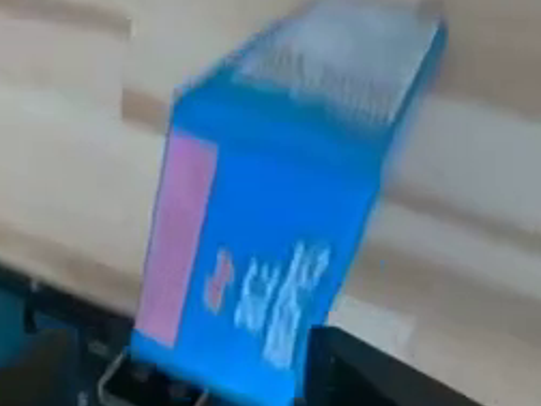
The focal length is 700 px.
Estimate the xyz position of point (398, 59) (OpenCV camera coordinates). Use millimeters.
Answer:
(31, -36, 187)

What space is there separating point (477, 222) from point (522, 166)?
24 mm

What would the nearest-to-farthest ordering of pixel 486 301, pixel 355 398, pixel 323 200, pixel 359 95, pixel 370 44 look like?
pixel 355 398, pixel 323 200, pixel 359 95, pixel 370 44, pixel 486 301

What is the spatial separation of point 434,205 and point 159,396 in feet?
0.442

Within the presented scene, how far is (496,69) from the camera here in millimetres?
237

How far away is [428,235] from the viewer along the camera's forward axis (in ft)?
0.876

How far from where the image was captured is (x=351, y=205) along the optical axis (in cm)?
13.7

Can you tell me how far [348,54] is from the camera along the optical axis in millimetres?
181

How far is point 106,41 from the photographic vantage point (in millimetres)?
272

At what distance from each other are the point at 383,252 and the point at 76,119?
0.450 feet

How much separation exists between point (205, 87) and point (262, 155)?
0.82 inches

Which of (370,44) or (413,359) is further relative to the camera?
(413,359)

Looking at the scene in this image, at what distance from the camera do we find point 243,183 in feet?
0.464

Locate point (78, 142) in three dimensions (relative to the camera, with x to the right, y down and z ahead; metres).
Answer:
(-0.084, -0.027, 0.296)

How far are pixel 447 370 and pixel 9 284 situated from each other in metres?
0.212

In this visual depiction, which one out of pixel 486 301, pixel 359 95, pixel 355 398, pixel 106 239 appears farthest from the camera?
pixel 106 239

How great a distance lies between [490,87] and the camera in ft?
0.788

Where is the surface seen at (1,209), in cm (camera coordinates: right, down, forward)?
(-13.3, 0.3, 32.6)

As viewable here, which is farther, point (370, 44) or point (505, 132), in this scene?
point (505, 132)

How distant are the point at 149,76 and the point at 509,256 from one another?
0.147 m

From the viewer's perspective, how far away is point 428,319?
281 mm

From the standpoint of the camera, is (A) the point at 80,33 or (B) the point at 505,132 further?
(A) the point at 80,33

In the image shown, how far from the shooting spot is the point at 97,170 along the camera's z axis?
30.0 centimetres
